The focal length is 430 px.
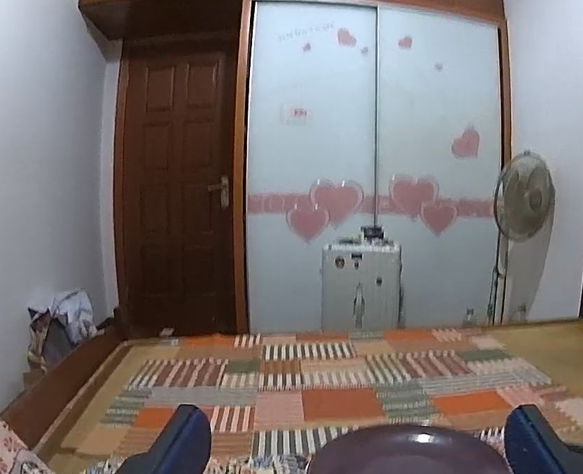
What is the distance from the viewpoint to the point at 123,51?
2.763 meters

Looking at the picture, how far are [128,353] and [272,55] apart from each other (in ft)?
5.557

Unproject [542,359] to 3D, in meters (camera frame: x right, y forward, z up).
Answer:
(0.763, 1.125, -0.363)

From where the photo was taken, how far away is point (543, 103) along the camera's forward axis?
1926 mm

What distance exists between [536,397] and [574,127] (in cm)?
143.0

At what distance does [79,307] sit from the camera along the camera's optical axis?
6.154ft

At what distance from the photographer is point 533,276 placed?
6.706ft

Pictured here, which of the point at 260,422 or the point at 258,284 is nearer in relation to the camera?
the point at 260,422

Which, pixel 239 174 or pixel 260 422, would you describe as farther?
pixel 239 174

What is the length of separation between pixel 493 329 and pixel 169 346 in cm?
118.3

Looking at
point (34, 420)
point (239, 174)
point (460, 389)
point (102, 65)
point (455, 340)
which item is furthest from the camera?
point (102, 65)

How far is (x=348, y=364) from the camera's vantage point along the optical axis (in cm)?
119.5

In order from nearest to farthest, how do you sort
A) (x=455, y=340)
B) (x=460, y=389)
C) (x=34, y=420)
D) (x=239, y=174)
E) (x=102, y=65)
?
(x=34, y=420), (x=460, y=389), (x=455, y=340), (x=239, y=174), (x=102, y=65)

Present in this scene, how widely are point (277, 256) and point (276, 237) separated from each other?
101mm

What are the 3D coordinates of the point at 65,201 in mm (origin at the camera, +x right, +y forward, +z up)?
(-1304, 2242, 235)

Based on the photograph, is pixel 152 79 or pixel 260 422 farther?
pixel 152 79

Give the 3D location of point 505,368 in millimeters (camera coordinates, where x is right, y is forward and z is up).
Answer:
(605, 1086, -367)

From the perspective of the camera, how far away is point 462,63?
89.10 inches

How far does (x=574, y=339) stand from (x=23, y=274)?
91.72 inches

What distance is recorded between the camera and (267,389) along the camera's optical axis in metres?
1.039

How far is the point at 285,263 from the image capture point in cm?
231.0

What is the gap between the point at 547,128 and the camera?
1912 mm

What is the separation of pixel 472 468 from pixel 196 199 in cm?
266.6
